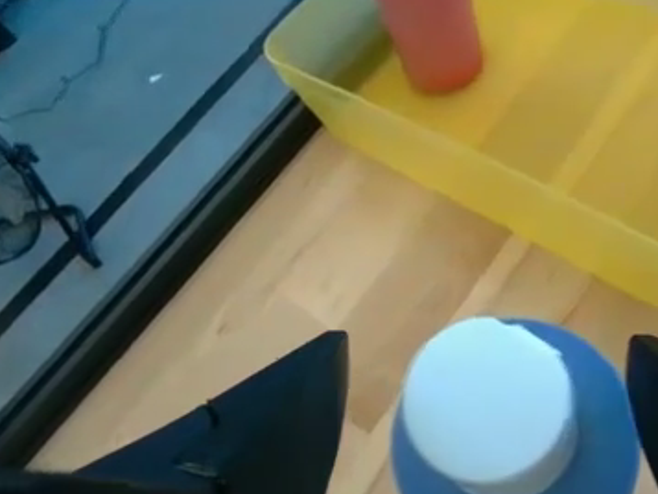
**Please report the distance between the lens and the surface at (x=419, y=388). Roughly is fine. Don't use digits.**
Ten centimetres

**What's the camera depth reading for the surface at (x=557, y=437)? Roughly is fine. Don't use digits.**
Eight centimetres

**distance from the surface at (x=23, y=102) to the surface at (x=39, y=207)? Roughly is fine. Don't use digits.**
Seventy-nine centimetres

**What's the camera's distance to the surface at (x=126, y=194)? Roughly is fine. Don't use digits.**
One hundred seventy-eight centimetres

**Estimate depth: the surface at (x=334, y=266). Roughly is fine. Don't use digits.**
Thirty-two centimetres

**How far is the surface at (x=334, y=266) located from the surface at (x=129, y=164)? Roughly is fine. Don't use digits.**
One hundred sixty-four centimetres

